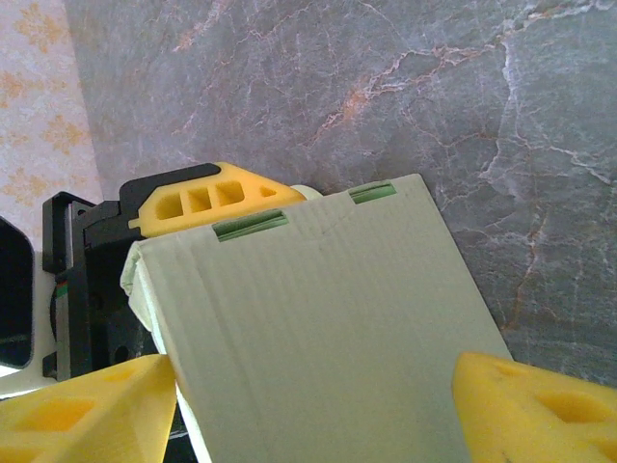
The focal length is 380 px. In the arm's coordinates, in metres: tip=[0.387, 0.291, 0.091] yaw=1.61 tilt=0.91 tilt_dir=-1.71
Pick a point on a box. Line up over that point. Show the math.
Box: pixel (315, 320)
Where the gripper would land: (324, 364)
Gap right in the picture ~ -0.008 m
Gap up in the picture ~ 0.008 m
Picture right, in the arm's axes = (cos(yaw), sin(yaw)) = (cos(1.61), sin(1.61)) = (-0.039, 0.999)
Picture up, in the arm's axes = (-sin(yaw), cos(yaw)) = (-0.999, -0.039)
Move = gap right * picture right + gap up * picture up = -0.008 * (-0.039, 0.999) + 0.008 * (-0.999, -0.039) = (-0.008, -0.008) m
New position = tip + move = (0.387, 0.291) + (-0.008, -0.008) = (0.379, 0.283) m
Length of the move = sqrt((-0.008)**2 + (-0.008)**2) = 0.011 m
Lined up already (within 0.02 m)? 0.011 < 0.02, so yes
